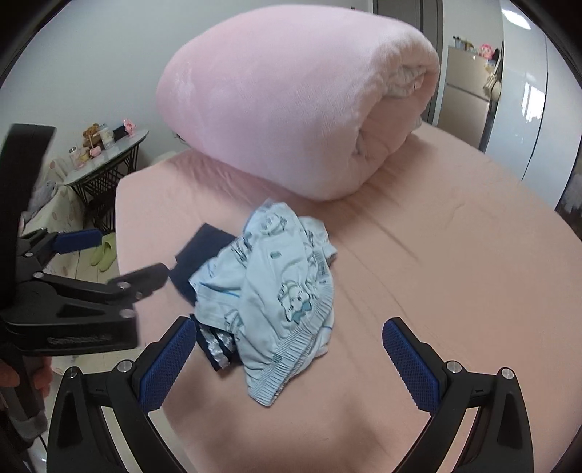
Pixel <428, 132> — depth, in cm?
74.0 cm

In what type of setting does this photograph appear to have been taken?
The photograph appears to have been taken indoors, in a bedroom.

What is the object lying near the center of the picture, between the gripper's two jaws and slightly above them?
It is a crumpled light blue garment with a cartoon animal design on it.

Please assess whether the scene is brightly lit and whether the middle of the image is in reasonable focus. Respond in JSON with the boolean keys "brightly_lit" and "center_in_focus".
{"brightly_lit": true, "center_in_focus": true}

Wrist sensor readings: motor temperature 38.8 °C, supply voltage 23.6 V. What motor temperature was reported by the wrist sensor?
38.8 °C

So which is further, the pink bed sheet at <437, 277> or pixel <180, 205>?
Pixel <180, 205>

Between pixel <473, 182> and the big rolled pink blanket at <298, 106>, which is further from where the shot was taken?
Pixel <473, 182>

